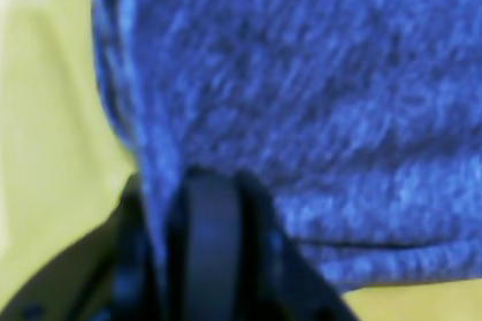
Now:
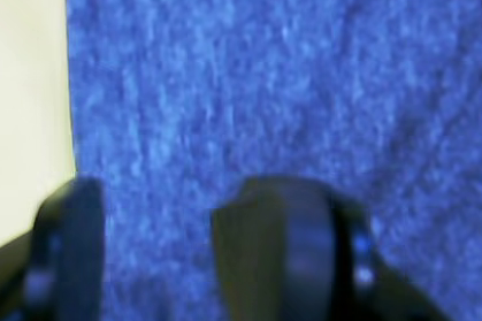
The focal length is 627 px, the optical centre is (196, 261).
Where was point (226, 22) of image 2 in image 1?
out of view
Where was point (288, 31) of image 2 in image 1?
out of view
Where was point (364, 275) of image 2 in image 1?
on the gripper
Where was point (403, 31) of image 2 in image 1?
out of view
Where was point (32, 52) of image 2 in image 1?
out of view
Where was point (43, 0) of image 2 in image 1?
out of view
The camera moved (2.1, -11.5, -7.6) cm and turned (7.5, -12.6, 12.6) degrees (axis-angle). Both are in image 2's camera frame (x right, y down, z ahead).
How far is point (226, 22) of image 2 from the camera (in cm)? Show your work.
In image 1: out of view, so can't triangulate
Estimated depth ≈ 18.7 cm
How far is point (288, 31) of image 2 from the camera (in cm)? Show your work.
In image 1: out of view, so can't triangulate
Estimated depth ≈ 18.9 cm
